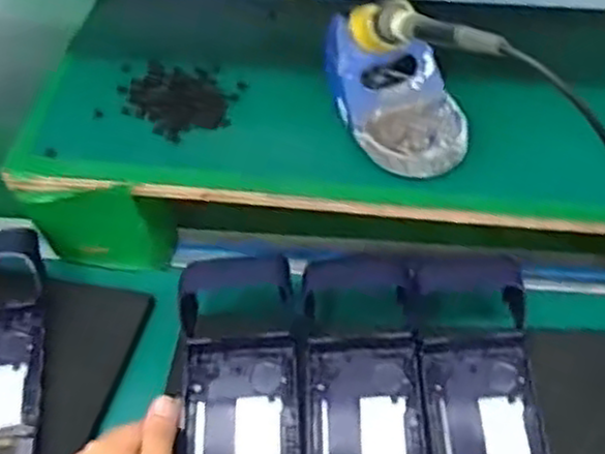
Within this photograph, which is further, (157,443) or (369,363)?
(369,363)

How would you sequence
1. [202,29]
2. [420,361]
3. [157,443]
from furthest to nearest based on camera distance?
[202,29] → [420,361] → [157,443]

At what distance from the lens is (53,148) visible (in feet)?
1.908

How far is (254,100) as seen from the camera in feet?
1.980

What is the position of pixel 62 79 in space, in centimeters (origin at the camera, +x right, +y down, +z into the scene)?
(-18.2, -11.3, 62.7)

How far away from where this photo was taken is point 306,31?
703mm

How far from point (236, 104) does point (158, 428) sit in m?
0.247

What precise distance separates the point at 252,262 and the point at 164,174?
9.0 centimetres

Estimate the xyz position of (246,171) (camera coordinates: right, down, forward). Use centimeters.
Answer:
(-3.9, -4.0, 57.2)

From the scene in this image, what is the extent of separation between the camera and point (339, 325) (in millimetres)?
595

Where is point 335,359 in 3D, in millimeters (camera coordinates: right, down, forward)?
(25, 97, 551)

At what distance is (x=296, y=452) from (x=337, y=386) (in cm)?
5.7

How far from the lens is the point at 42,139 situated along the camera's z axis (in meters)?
0.586

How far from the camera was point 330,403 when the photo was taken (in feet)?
1.752

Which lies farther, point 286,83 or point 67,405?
point 286,83

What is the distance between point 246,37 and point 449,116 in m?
0.222

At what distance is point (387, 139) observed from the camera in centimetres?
56.5

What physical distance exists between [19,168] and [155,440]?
22.3 cm

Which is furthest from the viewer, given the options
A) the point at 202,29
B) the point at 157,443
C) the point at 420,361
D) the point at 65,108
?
the point at 202,29

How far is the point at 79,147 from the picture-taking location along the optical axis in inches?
22.90

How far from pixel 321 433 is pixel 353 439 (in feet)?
0.074

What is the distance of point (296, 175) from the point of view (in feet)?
1.870
